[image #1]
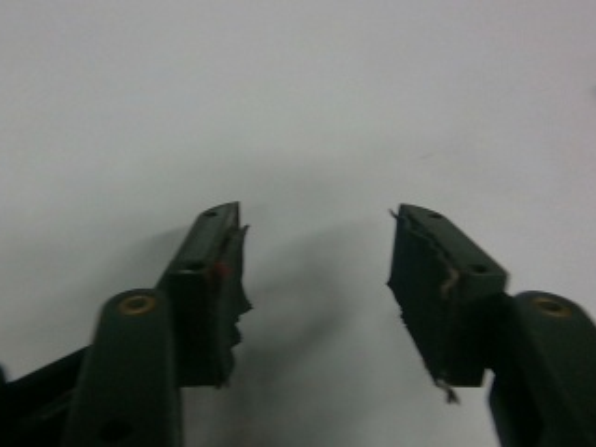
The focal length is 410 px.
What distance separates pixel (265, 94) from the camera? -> About 0.160m.
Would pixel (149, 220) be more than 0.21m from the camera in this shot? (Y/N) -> N.
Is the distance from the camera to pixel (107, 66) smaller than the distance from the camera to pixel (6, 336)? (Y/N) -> N.
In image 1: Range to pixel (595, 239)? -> About 0.157m.
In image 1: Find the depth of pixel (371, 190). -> About 0.150m.
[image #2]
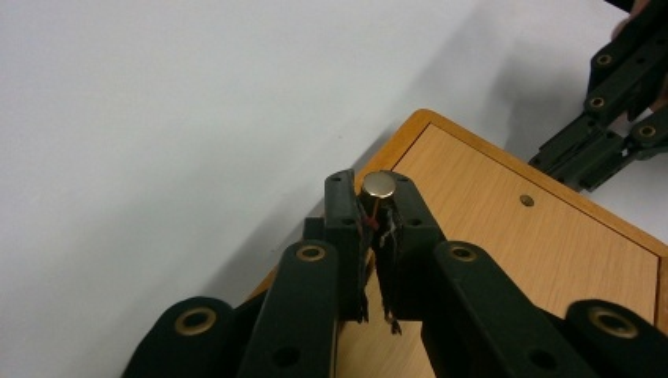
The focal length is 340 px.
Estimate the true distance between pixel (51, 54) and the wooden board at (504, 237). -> About 0.205m.
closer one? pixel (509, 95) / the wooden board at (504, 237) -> The wooden board at (504, 237).
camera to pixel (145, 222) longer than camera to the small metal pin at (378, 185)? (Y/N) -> Y.
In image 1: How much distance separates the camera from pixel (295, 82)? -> About 0.165m.
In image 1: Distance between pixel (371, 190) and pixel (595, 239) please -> About 0.088m.
